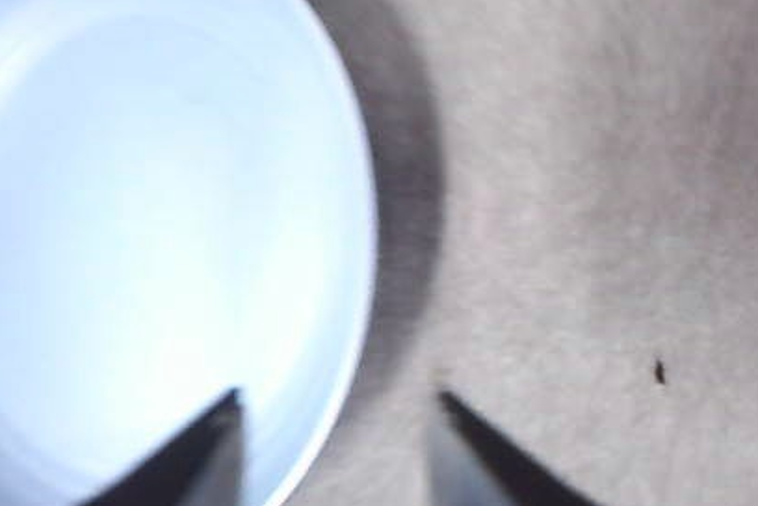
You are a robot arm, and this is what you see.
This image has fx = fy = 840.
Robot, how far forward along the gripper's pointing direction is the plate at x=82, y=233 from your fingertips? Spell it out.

Six inches

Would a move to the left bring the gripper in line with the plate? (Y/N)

Y

